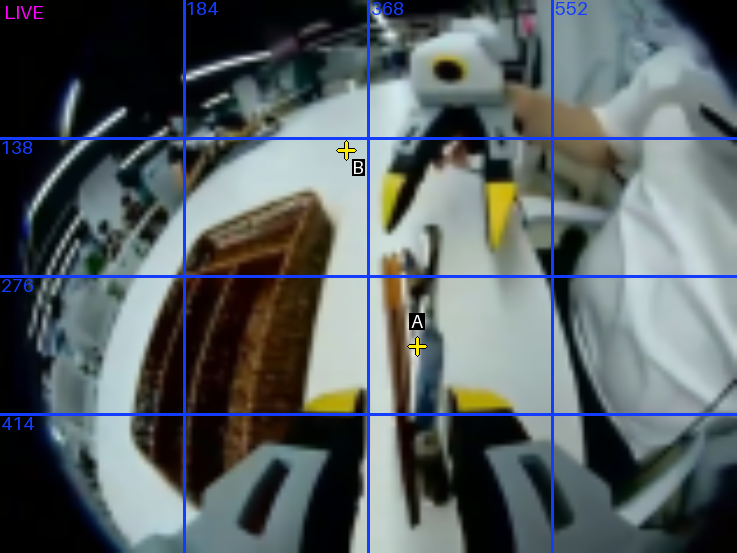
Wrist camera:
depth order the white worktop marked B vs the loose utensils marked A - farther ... The white worktop
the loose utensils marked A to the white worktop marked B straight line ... 0.440 m
